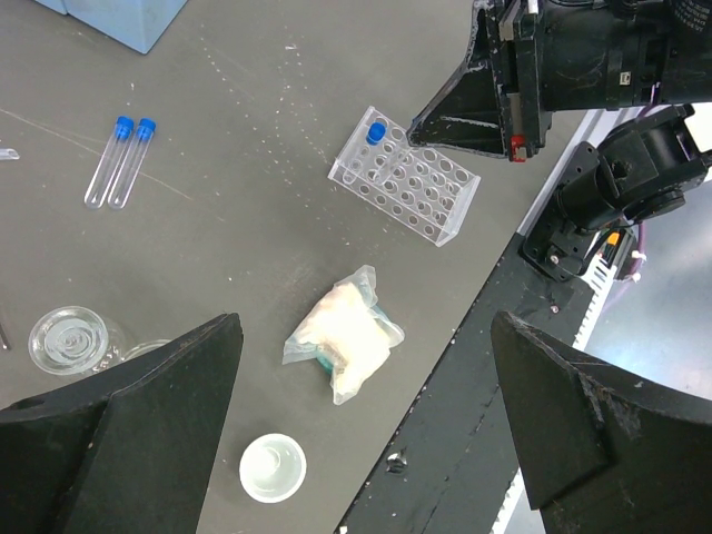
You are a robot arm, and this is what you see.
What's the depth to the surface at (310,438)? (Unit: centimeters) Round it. 35 centimeters
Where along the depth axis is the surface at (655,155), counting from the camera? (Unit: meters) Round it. 0.38 meters
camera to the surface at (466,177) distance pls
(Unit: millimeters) 478 millimeters
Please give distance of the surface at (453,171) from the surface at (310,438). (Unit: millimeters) 307 millimeters
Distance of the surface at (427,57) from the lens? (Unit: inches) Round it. 20 inches
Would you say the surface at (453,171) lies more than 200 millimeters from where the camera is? yes
